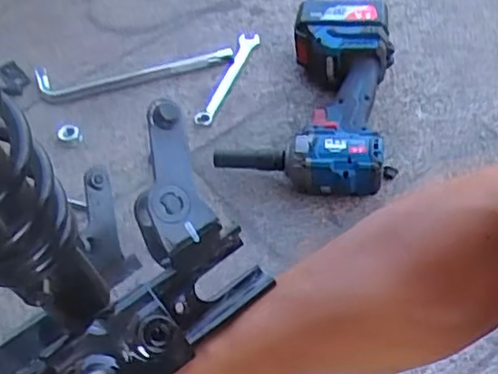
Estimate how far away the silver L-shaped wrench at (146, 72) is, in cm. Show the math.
Edges: (36, 79), (233, 58)
Real size across the view ~ 25.9 cm
Size in the image = sqrt((233 - 36)**2 + (79 - 58)**2) = 198 px
Focal length ~ 630 px
Distance from the camera = focal length * real size / size in the image = 630 * 25.9 / 198 = 82.4 cm
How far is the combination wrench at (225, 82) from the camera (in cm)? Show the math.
Edges: (254, 34), (198, 126)
Real size across the view ~ 13.9 cm
Size in the image = sqrt((254 - 198)**2 + (126 - 34)**2) = 108 px
Distance from the camera = focal length * real size / size in the image = 630 * 13.9 / 108 = 81.1 cm
